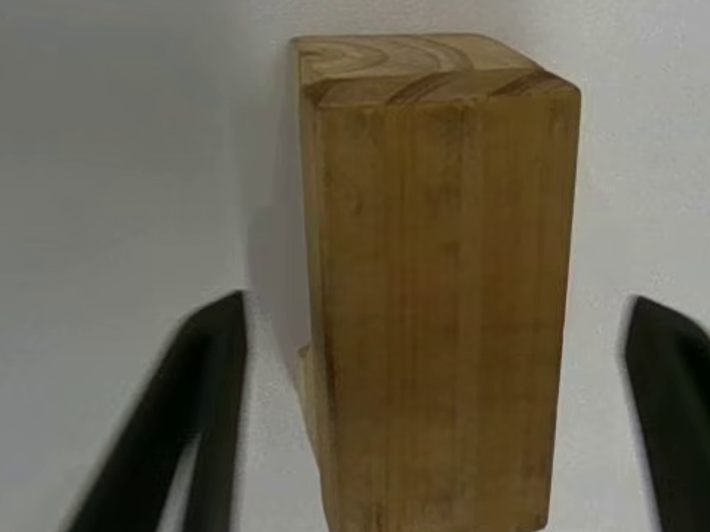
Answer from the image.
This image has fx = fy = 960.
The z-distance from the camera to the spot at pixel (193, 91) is 16.8 cm.
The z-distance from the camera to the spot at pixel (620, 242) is 19.2 cm.
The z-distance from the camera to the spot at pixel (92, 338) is 17.8 cm.
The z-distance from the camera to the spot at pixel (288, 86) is 17.0 cm.
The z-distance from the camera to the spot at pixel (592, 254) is 19.2 cm.
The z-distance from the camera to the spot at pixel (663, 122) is 18.6 cm.
